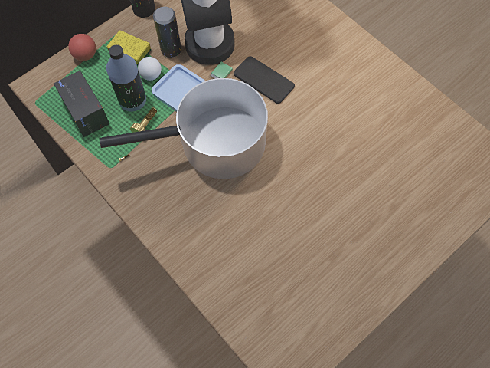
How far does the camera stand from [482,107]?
243.9cm

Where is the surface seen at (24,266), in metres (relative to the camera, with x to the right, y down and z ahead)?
(-0.823, 0.307, 2.180)

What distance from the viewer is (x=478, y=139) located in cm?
137.1

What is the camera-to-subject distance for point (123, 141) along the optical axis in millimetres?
1233

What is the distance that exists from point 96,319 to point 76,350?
122mm

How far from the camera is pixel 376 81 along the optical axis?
1445 mm

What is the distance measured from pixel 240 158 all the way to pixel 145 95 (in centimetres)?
33.2

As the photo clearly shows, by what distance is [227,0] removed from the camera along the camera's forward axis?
52.37 inches

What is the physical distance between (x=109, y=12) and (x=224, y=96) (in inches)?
28.94

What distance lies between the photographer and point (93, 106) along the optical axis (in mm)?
1341

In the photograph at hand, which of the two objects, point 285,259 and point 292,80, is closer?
point 285,259

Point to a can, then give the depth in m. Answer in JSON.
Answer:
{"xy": [167, 31], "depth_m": 1.393}

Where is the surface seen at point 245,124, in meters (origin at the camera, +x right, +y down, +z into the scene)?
(0.001, -0.141, 1.394)

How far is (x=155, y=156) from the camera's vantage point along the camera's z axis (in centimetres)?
136.7

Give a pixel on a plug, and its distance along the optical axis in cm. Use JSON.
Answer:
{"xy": [221, 71], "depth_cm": 145.3}

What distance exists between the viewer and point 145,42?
1473 millimetres

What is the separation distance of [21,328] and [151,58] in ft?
3.93

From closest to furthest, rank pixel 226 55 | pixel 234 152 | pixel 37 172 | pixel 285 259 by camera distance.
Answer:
pixel 285 259
pixel 234 152
pixel 226 55
pixel 37 172

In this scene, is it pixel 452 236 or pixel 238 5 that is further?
pixel 238 5
